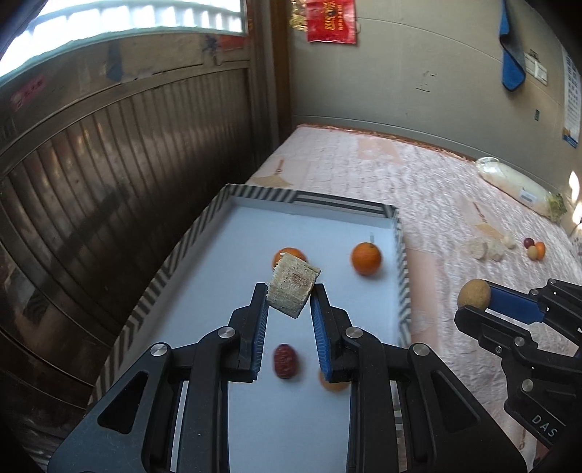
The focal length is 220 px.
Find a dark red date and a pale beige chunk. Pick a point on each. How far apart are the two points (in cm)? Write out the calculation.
Dark red date: at (286, 366), depth ~ 14.7 cm
Pale beige chunk: at (293, 288), depth ~ 10.6 cm
Gap in the image plane ~ 7.1 cm
Depth gap = 14.7 - 10.6 = 4.1 cm
Total distance = sqrt(gap in the image plane**2 + depth gap**2) = sqrt(7.1**2 + 4.1**2) = 8.2 cm
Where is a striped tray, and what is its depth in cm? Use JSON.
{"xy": [251, 193], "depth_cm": 29.0}
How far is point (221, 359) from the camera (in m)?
0.07
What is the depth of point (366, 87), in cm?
60.0
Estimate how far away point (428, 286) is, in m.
0.20
